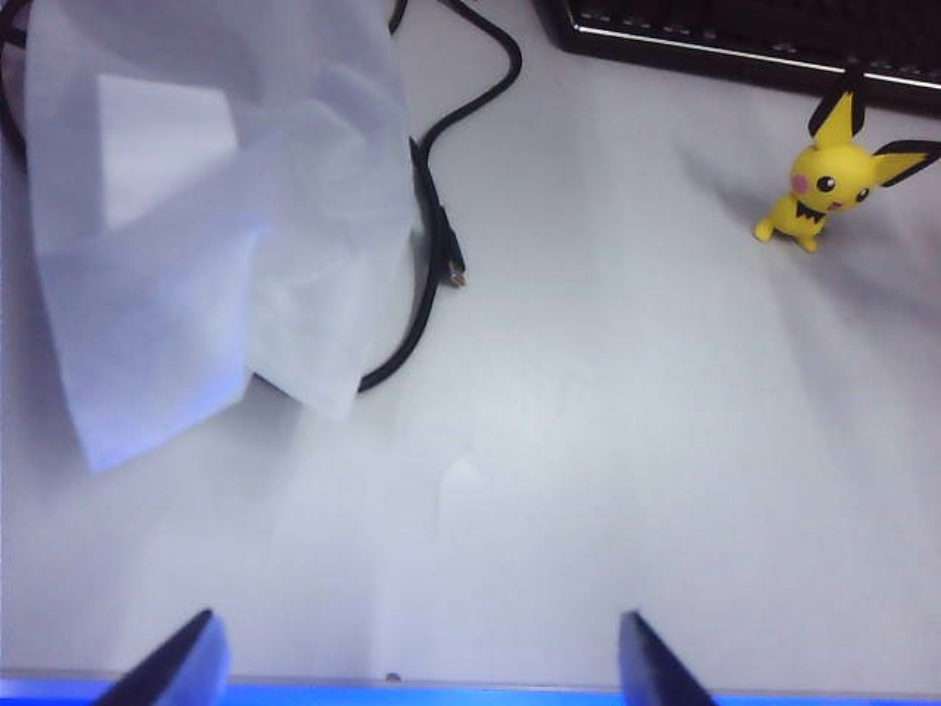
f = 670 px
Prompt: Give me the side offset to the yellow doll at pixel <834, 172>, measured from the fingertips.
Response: 150 mm right.

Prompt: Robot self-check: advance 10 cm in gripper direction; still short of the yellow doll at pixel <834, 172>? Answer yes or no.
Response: Yes.

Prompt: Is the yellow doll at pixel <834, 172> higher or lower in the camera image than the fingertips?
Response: Higher.

